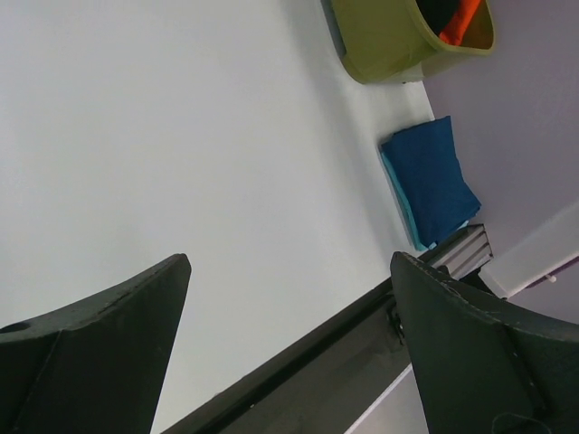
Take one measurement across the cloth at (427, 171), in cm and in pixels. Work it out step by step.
Actual span ≈ 22.0 cm
Opposite edges: (412, 128), (450, 234)
Span in pixels = √((450 - 412)² + (234 - 128)²) = 113 px
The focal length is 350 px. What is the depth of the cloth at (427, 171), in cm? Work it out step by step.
Depth = focal length × actual span / span in pixels = 350 × 22.0 / 113 = 68.1 cm
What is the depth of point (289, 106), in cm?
53.6
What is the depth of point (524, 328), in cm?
6.9
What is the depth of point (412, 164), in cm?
65.0
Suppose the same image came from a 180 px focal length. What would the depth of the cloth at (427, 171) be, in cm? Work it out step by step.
Depth = focal length × actual span / span in pixels = 180 × 22.0 / 113 = 35.0 cm
